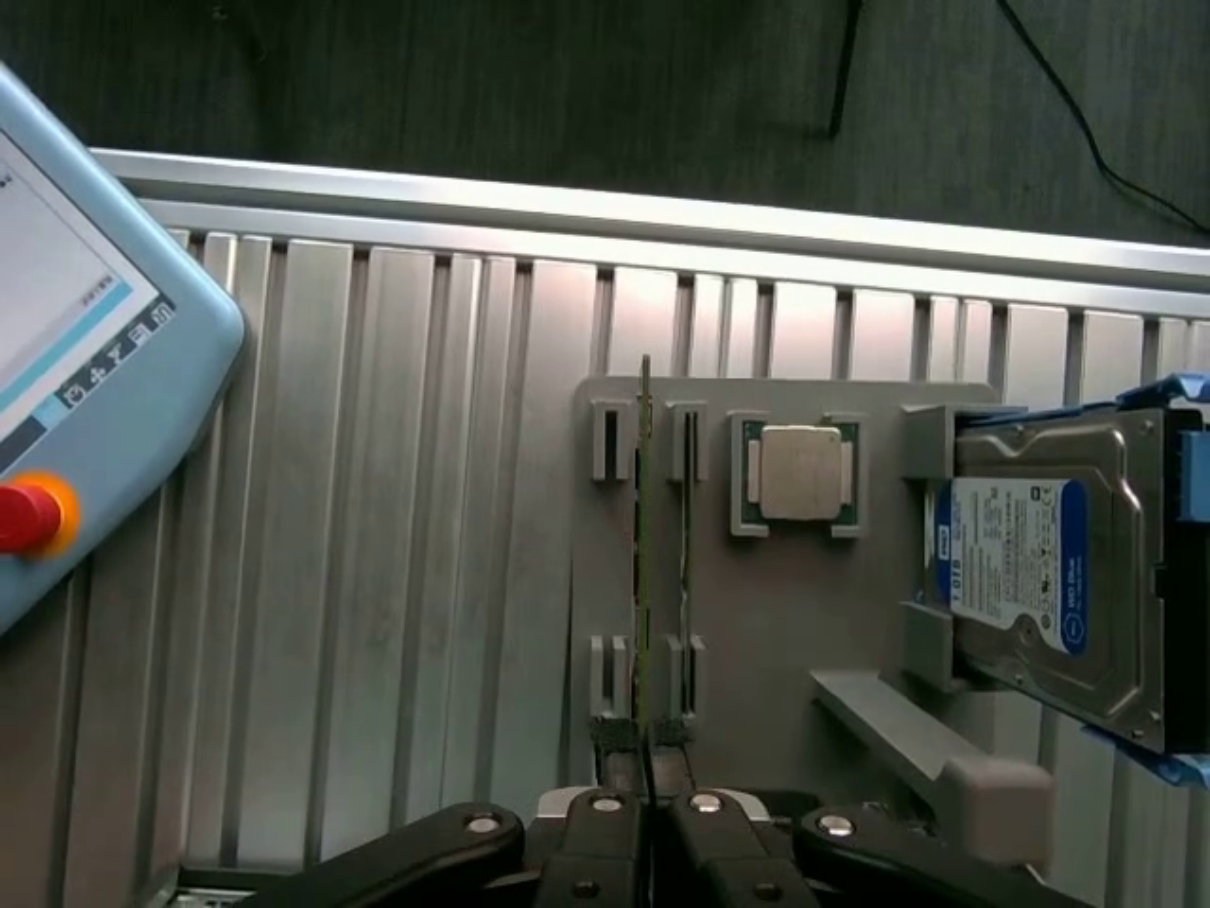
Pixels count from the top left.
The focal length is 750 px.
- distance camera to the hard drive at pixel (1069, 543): 251 millimeters
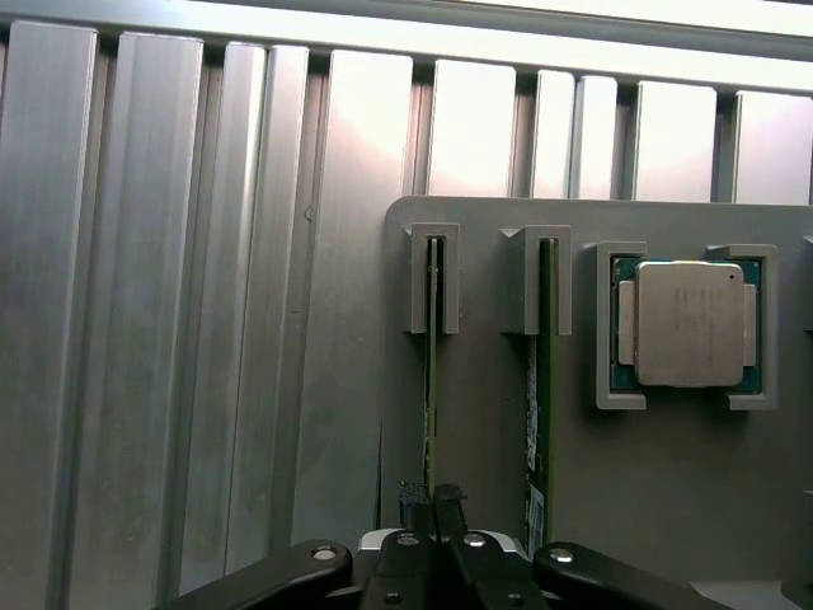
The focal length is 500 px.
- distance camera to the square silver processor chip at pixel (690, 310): 170 millimeters
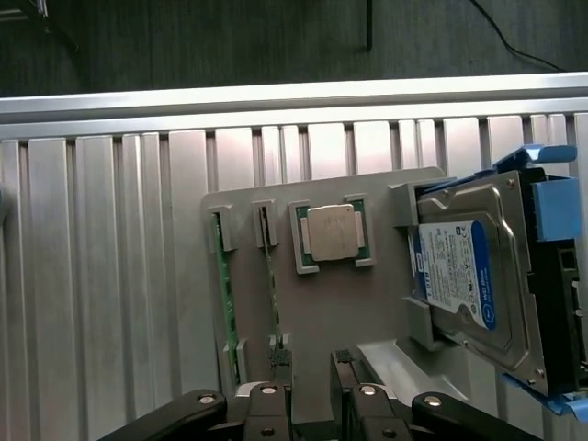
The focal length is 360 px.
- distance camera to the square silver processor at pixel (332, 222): 289 millimeters
